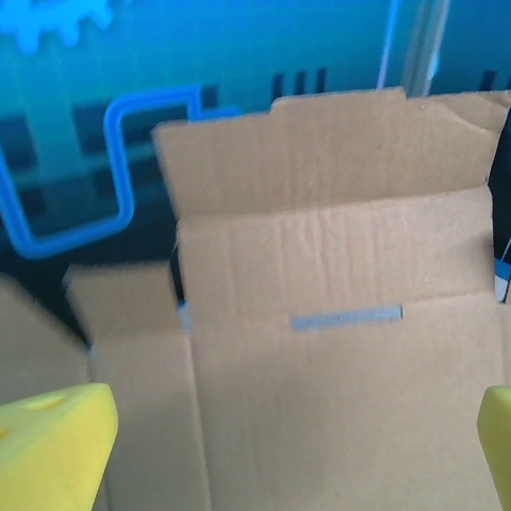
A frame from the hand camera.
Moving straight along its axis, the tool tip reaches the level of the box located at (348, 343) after 0.099 meters.
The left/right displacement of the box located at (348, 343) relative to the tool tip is 0.026 meters to the right.
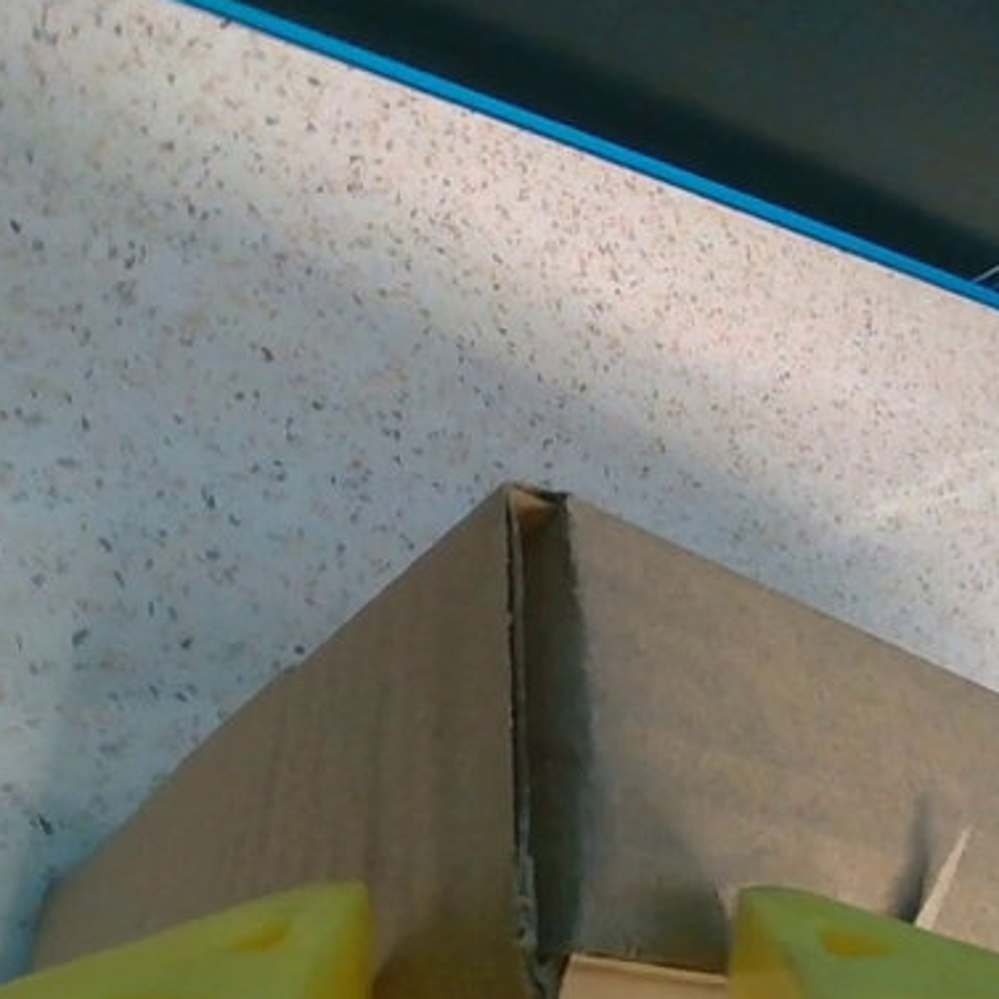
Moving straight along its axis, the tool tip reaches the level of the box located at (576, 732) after 0.010 meters.
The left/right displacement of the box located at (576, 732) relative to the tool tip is 0.002 meters to the right.
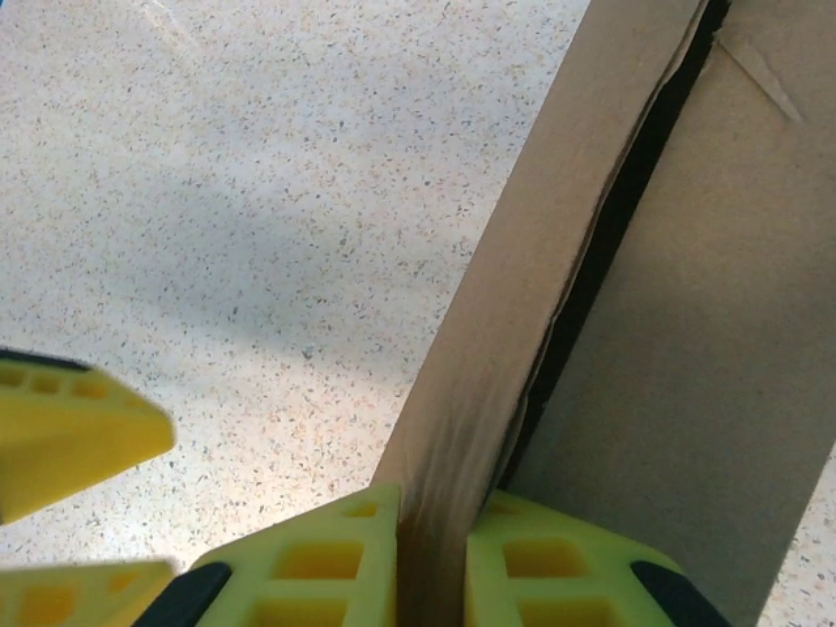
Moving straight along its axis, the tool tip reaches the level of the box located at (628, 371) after 0.039 meters.
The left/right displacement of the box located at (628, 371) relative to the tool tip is 0.050 meters to the right.
